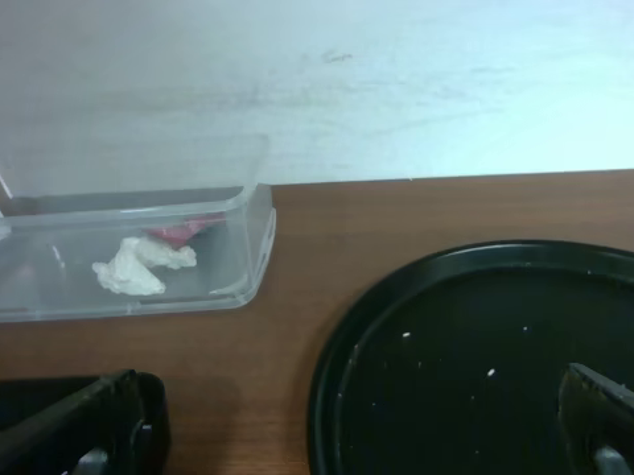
(1) Guess how far pixel column 336, row 330 is from the lens. Use a full sentence.
Solution: Pixel column 336, row 330 appears at a camera distance of 33.1 cm.
(2) Does pixel column 122, row 302 lie beyond 50 cm of the camera?
Solution: no
(3) At what distance from the camera does pixel column 126, row 341 appear? Use a full sentence.
Solution: The distance between the camera and pixel column 126, row 341 comes out to 37.6 cm.
(4) Figure out whether pixel column 120, row 420 or pixel column 132, row 235 is nearer the camera. Use a full sentence.
Solution: Weighing pixel column 132, row 235 against pixel column 120, row 420 for camera distance, the nearer is pixel column 120, row 420.
(5) So how far is pixel column 126, row 341 from pixel column 231, row 94? Use a full sentence.
Solution: The segment joining pixel column 126, row 341 and pixel column 231, row 94 has a length of 34.5 cm.
(6) distance from camera to pixel column 163, row 67? Use a full sentence.
Solution: Looking through the camera, pixel column 163, row 67 is about 56.8 cm away.
